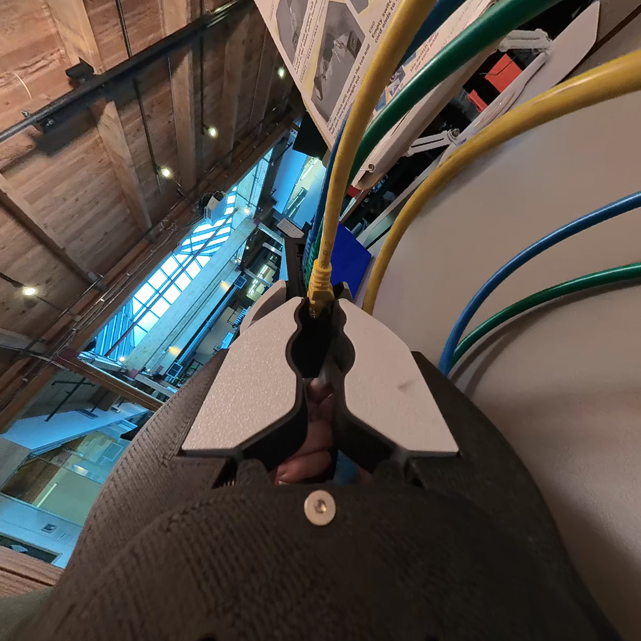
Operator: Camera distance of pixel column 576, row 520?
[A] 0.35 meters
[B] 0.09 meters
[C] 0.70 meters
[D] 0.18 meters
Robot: B
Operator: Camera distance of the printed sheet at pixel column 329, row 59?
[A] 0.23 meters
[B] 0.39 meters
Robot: B
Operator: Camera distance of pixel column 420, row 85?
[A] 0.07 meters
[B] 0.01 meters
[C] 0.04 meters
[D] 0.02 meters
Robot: A
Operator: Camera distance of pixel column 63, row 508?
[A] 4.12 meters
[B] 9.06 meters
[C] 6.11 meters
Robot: A
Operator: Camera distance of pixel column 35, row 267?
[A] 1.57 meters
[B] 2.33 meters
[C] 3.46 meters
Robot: C
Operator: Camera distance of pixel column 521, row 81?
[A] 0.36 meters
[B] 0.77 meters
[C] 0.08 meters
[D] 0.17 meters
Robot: A
